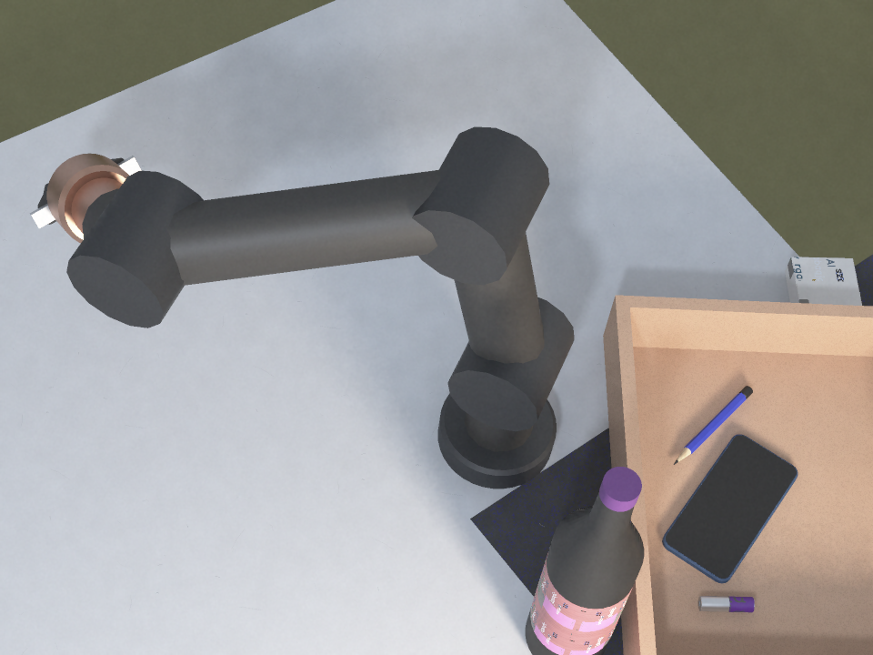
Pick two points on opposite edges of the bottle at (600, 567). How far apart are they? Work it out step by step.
True span ≈ 7.4 cm
Edge pixels: (548, 551), (636, 579)
Span in the image = √((636 - 548)² + (579 - 551)²) = 92 px
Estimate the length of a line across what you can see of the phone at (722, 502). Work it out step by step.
True span ≈ 7.3 cm
Edge pixels: (698, 486), (762, 529)
Span in the image = √((762 - 698)² + (529 - 486)²) = 77 px
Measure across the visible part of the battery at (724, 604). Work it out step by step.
True span ≈ 5.3 cm
Edge pixels: (697, 604), (754, 604)
Span in the image = 754 - 697 = 57 px
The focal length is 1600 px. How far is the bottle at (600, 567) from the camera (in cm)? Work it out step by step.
Depth = focal length · true span / span in the image = 1600 · 7.4 / 92 = 128.7 cm
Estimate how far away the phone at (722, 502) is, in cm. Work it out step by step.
Depth = focal length · true span / span in the image = 1600 · 7.3 / 77 = 151.7 cm
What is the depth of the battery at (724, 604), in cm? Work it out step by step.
Depth = focal length · true span / span in the image = 1600 · 5.3 / 57 = 148.8 cm
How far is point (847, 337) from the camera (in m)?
1.621
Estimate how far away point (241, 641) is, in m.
1.439
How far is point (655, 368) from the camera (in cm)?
162.5
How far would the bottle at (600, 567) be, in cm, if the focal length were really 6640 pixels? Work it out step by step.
Depth = focal length · true span / span in the image = 6640 · 7.4 / 92 = 534.1 cm
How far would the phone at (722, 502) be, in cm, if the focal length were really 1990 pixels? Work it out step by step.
Depth = focal length · true span / span in the image = 1990 · 7.3 / 77 = 188.7 cm
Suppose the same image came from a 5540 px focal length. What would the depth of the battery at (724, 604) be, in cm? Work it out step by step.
Depth = focal length · true span / span in the image = 5540 · 5.3 / 57 = 515.1 cm
